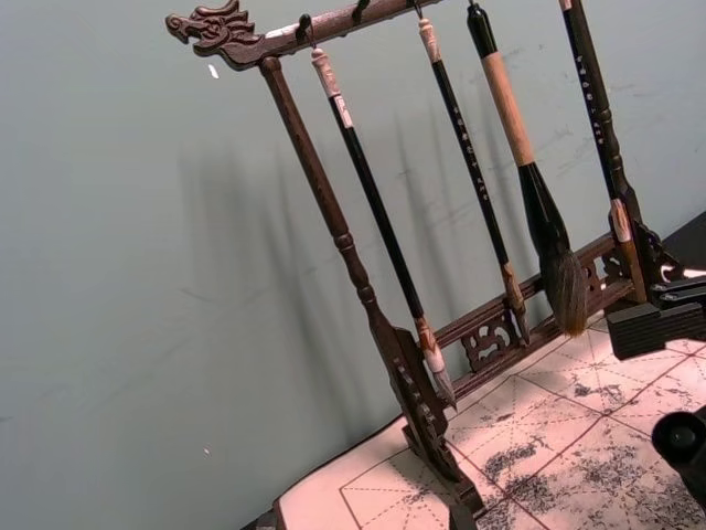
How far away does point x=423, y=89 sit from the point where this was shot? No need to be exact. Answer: Roughly 15 in from the viewpoint.
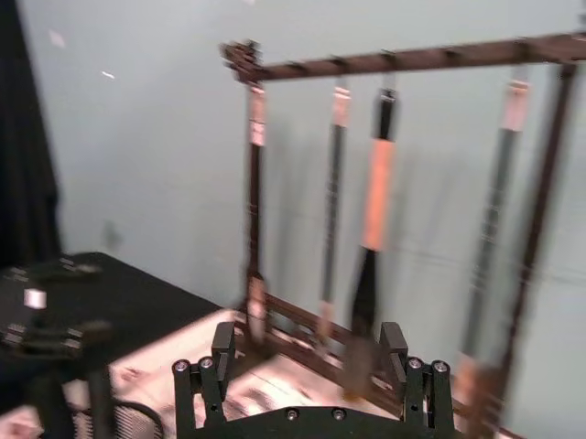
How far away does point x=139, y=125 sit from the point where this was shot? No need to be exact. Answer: Roughly 26 in from the viewpoint.
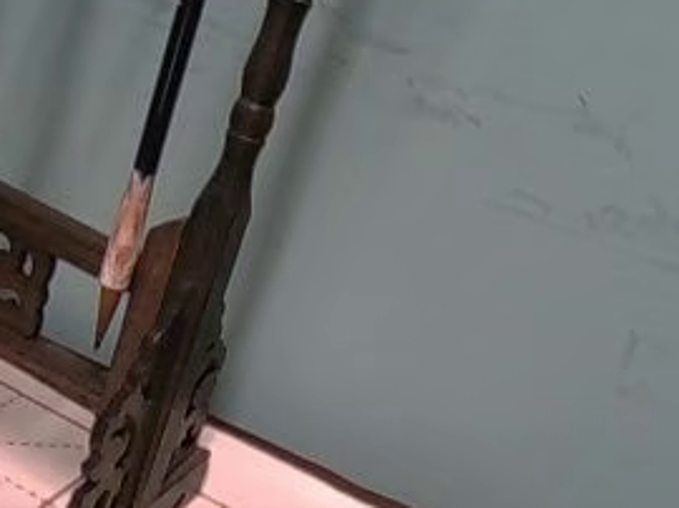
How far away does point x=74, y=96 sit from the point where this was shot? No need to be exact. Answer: Roughly 17 in from the viewpoint.
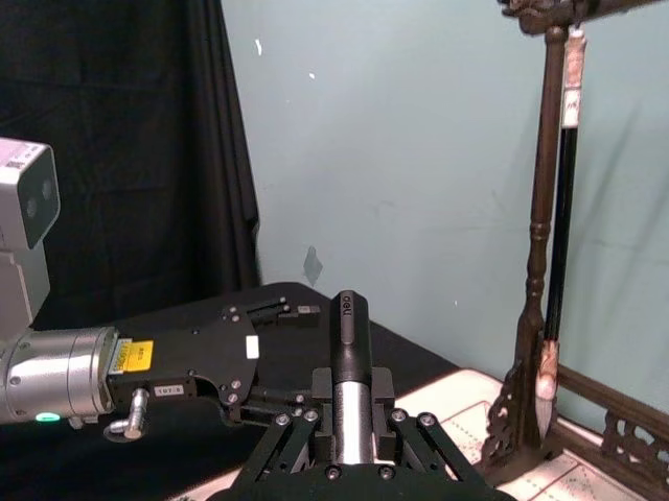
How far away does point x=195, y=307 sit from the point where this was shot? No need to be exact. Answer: Roughly 28 in from the viewpoint.
